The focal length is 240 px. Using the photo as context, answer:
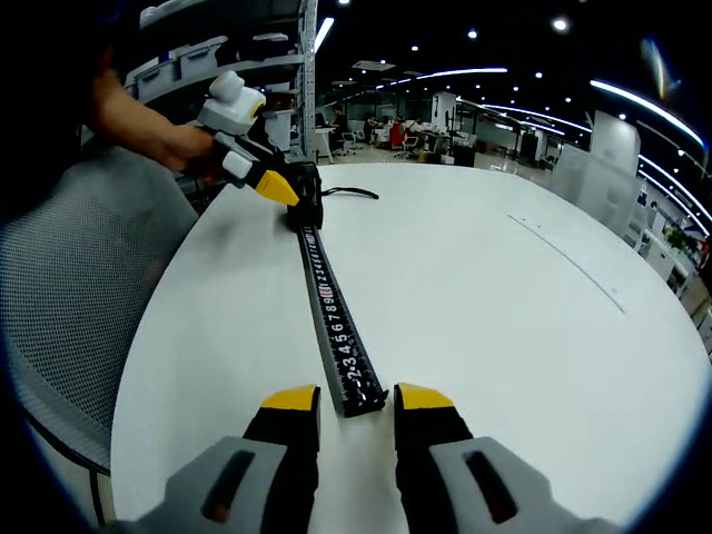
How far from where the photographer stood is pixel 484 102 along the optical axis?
14.526 feet

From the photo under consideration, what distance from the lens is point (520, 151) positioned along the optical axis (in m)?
4.42

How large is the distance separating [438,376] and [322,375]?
7.9cm

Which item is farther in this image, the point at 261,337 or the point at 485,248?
the point at 485,248

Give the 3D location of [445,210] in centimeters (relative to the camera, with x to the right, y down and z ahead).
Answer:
(14.7, -11.1, 37.7)

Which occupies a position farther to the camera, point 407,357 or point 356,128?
point 356,128

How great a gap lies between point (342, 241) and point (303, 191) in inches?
3.17

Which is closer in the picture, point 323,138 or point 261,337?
point 261,337

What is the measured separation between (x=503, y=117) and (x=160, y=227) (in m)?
6.98

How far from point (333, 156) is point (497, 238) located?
482.2cm

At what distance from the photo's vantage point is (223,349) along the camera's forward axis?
153 millimetres

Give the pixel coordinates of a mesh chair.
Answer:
[67,289]

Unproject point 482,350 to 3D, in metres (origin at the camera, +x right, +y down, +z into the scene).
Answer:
(0.095, 0.059, 0.159)

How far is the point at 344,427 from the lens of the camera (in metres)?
0.12

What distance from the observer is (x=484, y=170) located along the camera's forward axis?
76.2 cm

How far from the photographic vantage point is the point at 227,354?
151mm

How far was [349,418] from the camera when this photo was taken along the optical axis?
4.78 inches

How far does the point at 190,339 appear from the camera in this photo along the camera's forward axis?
156mm
